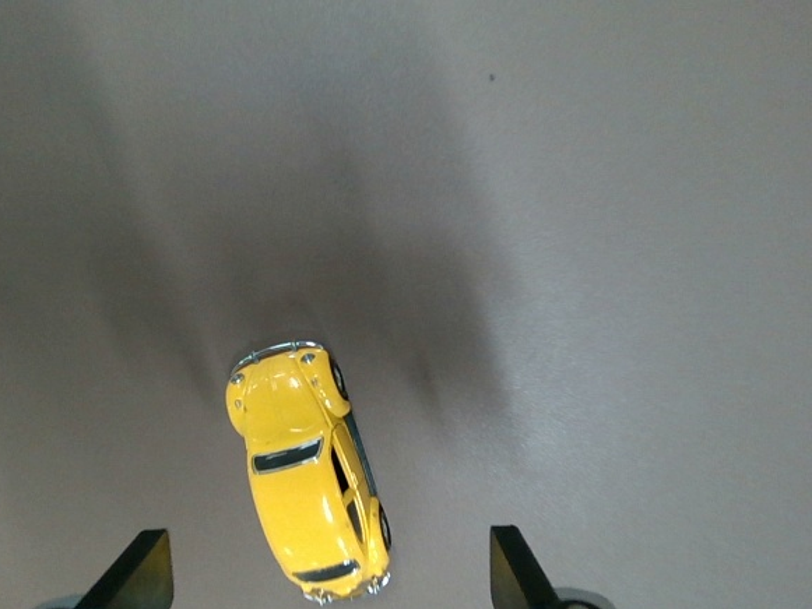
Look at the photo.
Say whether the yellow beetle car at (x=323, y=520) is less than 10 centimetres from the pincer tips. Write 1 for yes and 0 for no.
1
